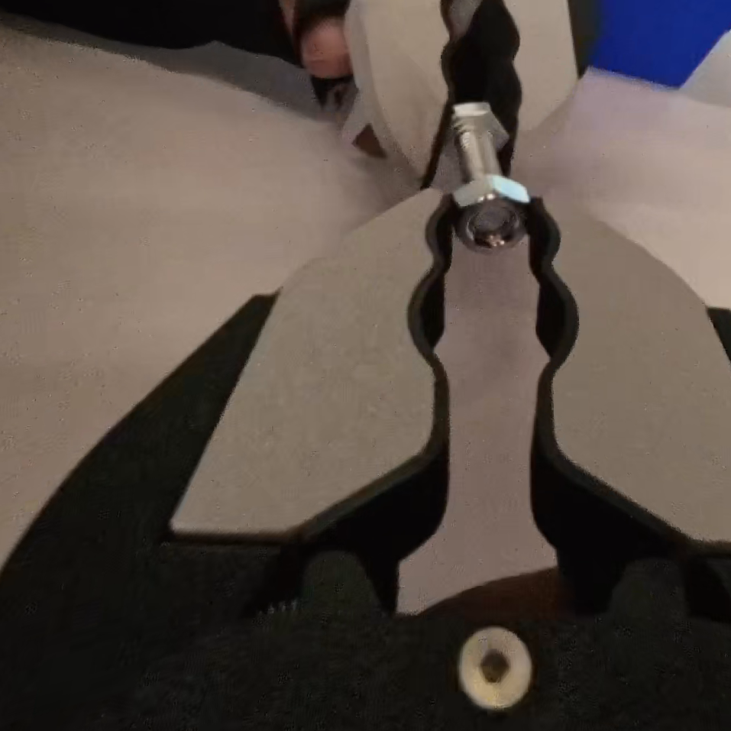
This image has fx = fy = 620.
Comparing how far the spot at pixel (x=643, y=46) and the spot at pixel (x=60, y=247) are from the camera, the farther is the spot at pixel (x=643, y=46).
Comparing how far the nut near (x=484, y=192) and the spot at pixel (x=201, y=413) are from the camera, the farther is the nut near (x=484, y=192).
Comparing how far the spot at pixel (x=373, y=248) and the spot at pixel (x=214, y=239) are from the camera, the farther is the spot at pixel (x=214, y=239).
